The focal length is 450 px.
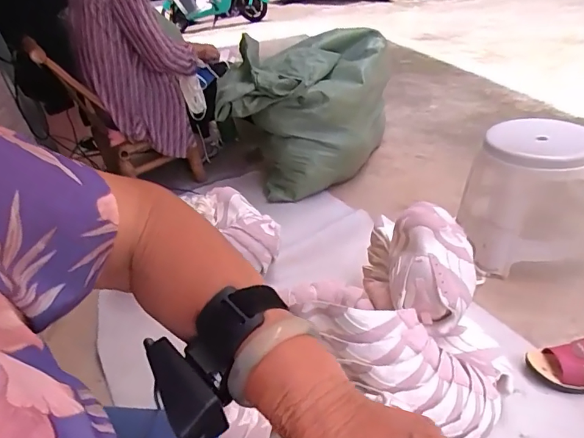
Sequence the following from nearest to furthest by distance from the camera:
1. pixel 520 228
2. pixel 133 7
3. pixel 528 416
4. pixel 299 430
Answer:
1. pixel 299 430
2. pixel 528 416
3. pixel 520 228
4. pixel 133 7

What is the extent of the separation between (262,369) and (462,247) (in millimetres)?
594

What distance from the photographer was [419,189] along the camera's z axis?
1.498 m

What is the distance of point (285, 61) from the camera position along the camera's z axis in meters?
1.382

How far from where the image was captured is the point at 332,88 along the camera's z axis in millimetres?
1376

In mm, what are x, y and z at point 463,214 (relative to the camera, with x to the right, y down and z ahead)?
(455, -12, 1184)

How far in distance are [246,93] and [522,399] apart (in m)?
1.013

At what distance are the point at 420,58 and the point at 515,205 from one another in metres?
1.926

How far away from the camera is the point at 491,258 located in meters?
1.080

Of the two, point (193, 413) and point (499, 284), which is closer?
point (193, 413)

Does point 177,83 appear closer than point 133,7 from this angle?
No

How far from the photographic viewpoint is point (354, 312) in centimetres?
68.6

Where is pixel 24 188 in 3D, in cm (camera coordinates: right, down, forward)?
(-14.1, -1.6, 23.5)

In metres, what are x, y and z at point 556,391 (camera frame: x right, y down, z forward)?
(0.486, 0.317, 0.815)

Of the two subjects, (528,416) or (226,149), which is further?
(226,149)

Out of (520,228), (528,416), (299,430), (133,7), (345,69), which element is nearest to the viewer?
(299,430)

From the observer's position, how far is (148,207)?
1.040 feet

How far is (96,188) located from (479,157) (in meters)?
1.015

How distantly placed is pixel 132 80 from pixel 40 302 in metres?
1.274

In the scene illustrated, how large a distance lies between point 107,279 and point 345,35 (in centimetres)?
137.3

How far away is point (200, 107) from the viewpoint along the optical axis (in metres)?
1.513

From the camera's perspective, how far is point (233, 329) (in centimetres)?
26.9

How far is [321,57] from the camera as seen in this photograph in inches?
57.66
